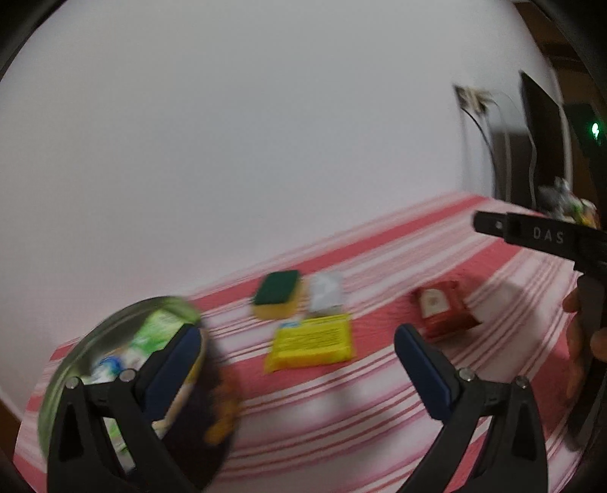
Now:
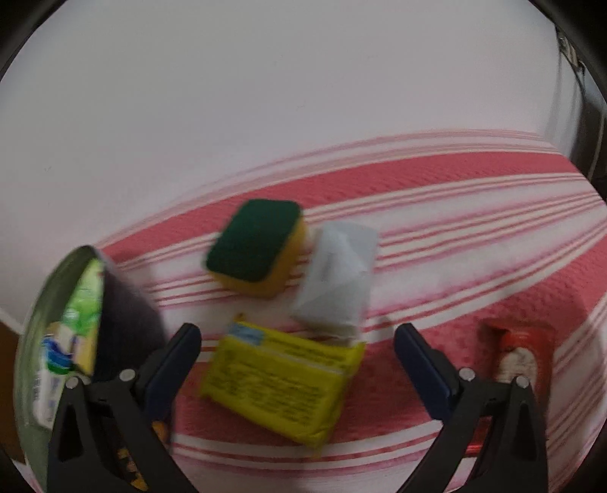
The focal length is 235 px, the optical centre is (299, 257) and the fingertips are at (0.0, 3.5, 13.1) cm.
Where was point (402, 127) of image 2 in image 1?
[351, 222]
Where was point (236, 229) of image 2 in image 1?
[265, 285]
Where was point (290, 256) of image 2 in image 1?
[297, 295]
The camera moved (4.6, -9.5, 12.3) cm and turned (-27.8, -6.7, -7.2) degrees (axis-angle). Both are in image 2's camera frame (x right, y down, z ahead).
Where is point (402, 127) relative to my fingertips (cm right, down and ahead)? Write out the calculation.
In image 1: (351, 222)
Lens distortion: too large to triangulate
Depth ≈ 23.3 cm
Right of the camera ≈ 12.4 cm
Down from the camera ≈ -15.7 cm
Offset = (right, down, depth) - fingertips = (12.4, -15.7, 23.3) - (0.0, 3.5, 13.1) = (12.4, -19.2, 10.2) cm
Would the fingertips close on that exact spot? no
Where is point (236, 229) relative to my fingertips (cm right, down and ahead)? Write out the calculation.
In image 1: (265, 285)
Lens distortion: small
Corrected for the turn = (265, 285) rotated by (27.8, 6.7, 7.2) degrees = (296, 164)
Disparity in y = 164 - 229 = -65 px
Pixels from centre = 164 - 257 = -93 px
Depth = (focal length * move down - pixels from centre * move ahead) / disparity = (235 * (-9.5) - (-93) * 12.3) / (-65) = (-2232.5 - (-1143.9)) / (-65) = -1088.6 / (-65) = 16.7 cm
Right of the camera = (x - centre x) * depth / focal length = (236 - 299) * 16.7 / 235 = -4.5 cm
Down from the camera = (y - centre y) * depth / focal length = (229 - 257) * 16.7 / 235 = -2.0 cm
Offset = (right, down, depth) - fingertips = (-4.5, -2.0, 16.7) - (0.0, 3.5, 13.1) = (-4.5, -5.5, 3.6) cm
Would the fingertips close on that exact spot? no
